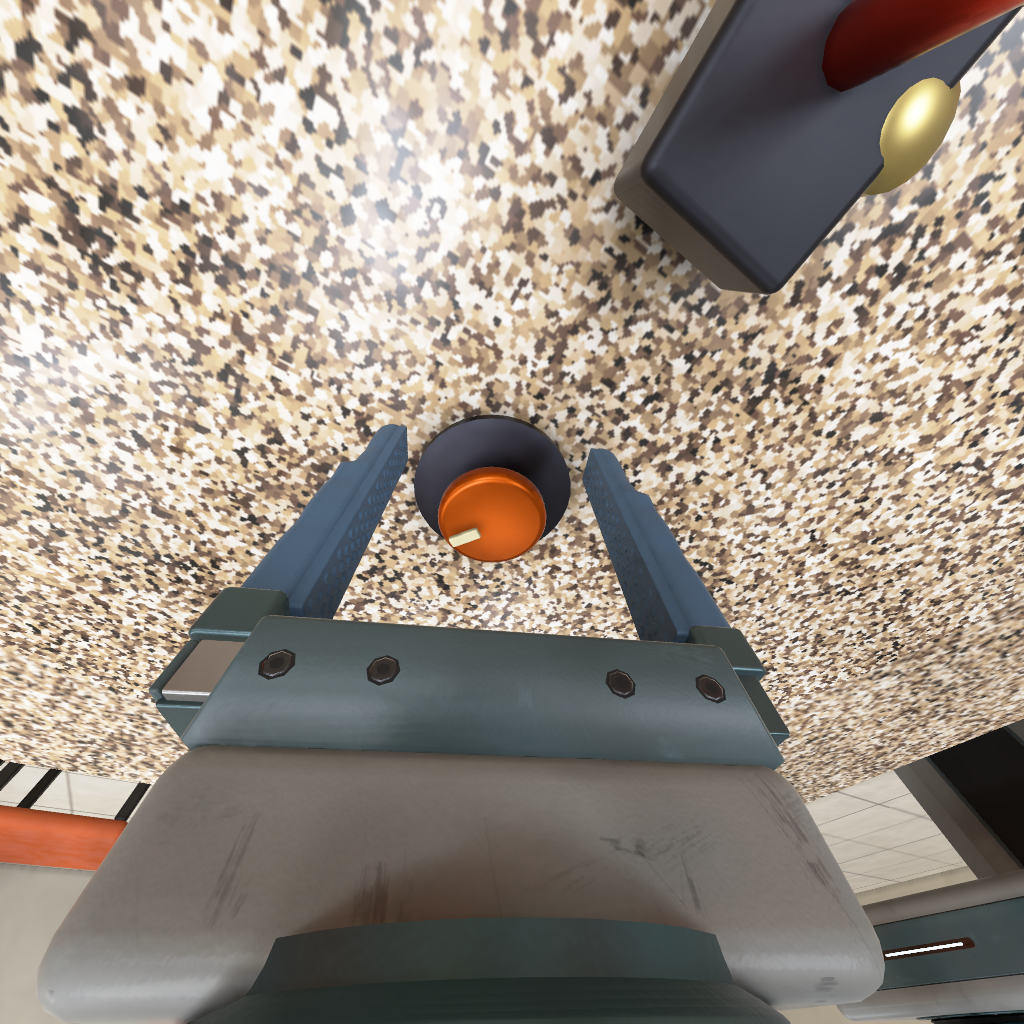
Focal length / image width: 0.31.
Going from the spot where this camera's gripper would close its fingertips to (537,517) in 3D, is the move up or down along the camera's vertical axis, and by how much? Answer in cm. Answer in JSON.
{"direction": "down", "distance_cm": 2.9}

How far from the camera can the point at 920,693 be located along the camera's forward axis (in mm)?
363

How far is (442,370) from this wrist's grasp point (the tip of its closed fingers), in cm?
5.3

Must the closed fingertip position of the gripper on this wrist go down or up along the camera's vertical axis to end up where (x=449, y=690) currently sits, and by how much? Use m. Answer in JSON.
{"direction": "down", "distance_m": 0.052}

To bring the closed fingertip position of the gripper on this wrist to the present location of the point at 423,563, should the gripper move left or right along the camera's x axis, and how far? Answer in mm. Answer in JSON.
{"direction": "left", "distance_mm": 54}

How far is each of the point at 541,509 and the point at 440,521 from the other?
0.051 meters

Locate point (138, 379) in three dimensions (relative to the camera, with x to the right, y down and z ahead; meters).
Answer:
(-0.180, -0.064, 0.177)

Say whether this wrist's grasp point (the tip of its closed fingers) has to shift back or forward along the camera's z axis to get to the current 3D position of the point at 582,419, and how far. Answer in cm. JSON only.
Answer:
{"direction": "forward", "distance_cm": 2.9}

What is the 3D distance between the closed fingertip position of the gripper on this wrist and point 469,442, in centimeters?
3.2

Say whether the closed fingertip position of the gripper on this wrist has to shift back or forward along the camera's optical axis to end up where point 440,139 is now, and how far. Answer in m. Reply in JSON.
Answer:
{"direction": "back", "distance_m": 0.032}

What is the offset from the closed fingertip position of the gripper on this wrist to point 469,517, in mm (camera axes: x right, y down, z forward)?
(-15, 29, 18)

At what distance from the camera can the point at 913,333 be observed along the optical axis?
6.93 inches

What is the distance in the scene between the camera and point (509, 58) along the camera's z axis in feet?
0.405

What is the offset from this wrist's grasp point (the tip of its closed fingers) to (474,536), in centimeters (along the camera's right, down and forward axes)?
(-1.3, 3.9, 2.0)

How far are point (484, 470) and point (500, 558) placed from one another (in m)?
0.052

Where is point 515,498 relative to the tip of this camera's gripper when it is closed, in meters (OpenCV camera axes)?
(0.008, 0.020, 0.013)

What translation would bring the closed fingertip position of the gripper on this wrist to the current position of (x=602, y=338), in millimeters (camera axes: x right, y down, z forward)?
(49, -56, 7)

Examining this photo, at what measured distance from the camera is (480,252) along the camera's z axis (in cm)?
15.3

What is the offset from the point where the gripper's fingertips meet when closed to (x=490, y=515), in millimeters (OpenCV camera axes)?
(-5, 28, 18)

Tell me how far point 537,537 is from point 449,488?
5.2 centimetres
